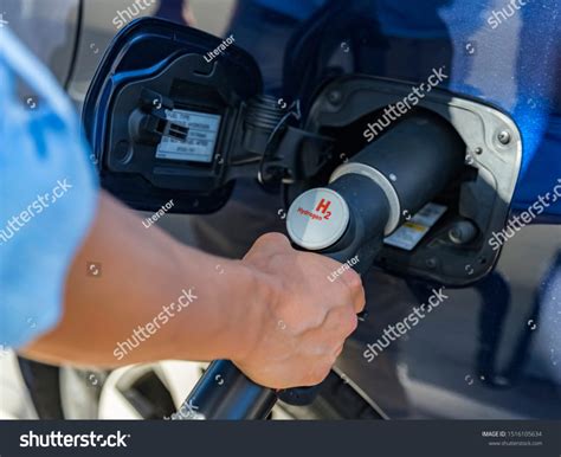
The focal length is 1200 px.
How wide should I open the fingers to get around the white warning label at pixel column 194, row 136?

5.9 cm

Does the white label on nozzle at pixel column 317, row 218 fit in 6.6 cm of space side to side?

Yes

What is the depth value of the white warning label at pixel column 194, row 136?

96.4 cm

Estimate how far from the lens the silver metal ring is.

90.8 cm

